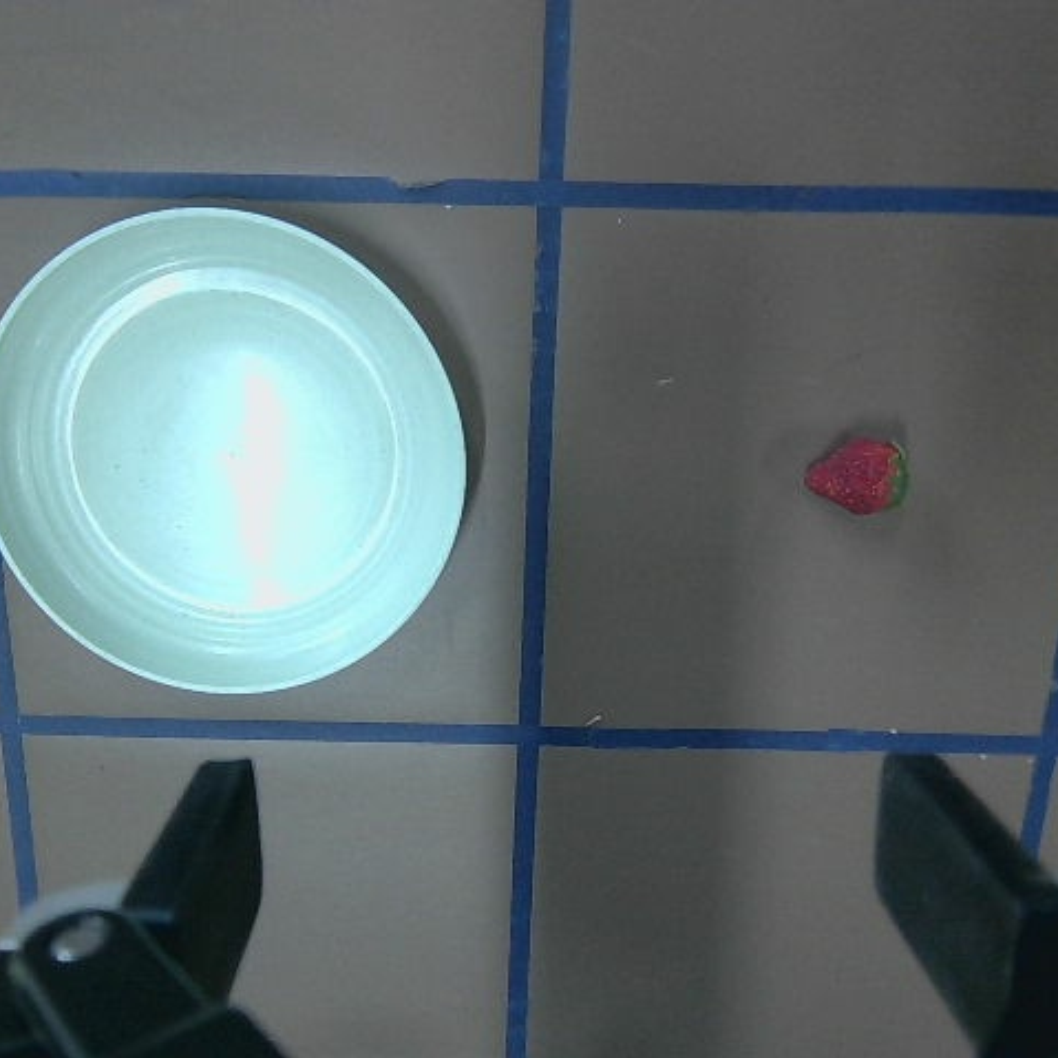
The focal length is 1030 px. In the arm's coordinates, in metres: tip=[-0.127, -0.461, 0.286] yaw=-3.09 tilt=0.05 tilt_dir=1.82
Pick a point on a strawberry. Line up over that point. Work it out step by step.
Strawberry: pixel (860, 475)
Going straight down, the gripper lands at: (527, 449)
Offset right in the image ≈ 0.131 m
Offset up in the image ≈ -0.009 m
Image right, in the arm's axes = (cos(yaw), sin(yaw)) = (cos(-3.09), sin(-3.09)) = (-0.999, -0.052)
Image up, in the arm's axes = (-sin(yaw), cos(yaw)) = (0.052, -0.999)
Move = offset right · image right + offset up · image up = 0.131 · (-0.999, -0.052) + (-0.009) · (0.052, -0.999) = (-0.131, 0.002) m
New position = tip + move = (-0.127, -0.461) + (-0.131, 0.002) = (-0.258, -0.459) m
Distance to move = √((-0.131)² + 0.002²) = 0.131 m
Lined up before the move (within 0.02 m)? 0.131 ≥ 0.02, so no
